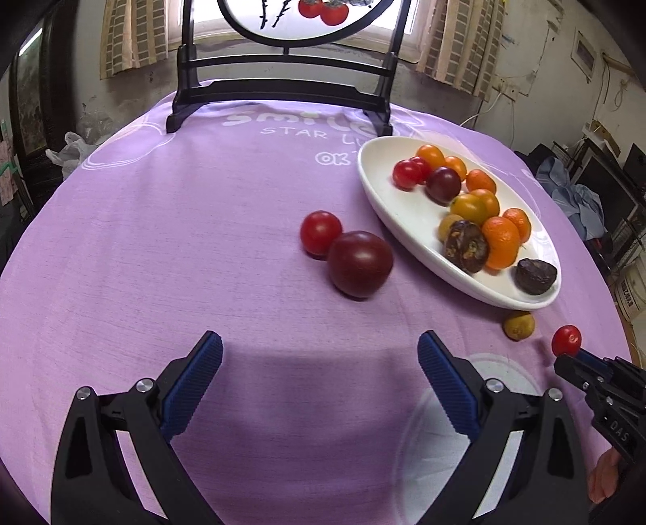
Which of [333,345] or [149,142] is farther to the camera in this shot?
[149,142]

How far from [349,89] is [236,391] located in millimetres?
436

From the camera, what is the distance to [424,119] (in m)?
0.426

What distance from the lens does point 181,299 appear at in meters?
0.139

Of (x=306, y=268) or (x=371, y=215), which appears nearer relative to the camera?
(x=306, y=268)

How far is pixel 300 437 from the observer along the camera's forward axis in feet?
0.341

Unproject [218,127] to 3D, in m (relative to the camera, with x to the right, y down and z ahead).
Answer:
(-0.143, -0.197, 0.293)

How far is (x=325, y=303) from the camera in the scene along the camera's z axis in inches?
6.06

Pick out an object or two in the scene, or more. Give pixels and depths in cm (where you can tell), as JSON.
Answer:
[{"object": "black wooden stand", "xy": [283, 87], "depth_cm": 33.1}, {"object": "crumpled white plastic bag", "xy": [66, 156]}, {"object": "lilac cotton tablecloth", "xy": [161, 250], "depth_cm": 15.7}]

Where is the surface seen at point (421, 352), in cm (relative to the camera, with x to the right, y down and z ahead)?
(5.0, 4.2, 10.9)

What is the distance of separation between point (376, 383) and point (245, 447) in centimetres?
8.0

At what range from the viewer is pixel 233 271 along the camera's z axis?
15.8 centimetres

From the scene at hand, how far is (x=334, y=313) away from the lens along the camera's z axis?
0.151 meters

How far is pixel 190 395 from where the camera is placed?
2.95 inches

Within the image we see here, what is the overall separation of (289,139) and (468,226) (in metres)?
0.229

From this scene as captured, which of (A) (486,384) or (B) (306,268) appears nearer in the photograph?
(A) (486,384)

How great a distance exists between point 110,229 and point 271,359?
179 mm

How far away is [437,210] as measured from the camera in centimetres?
22.9
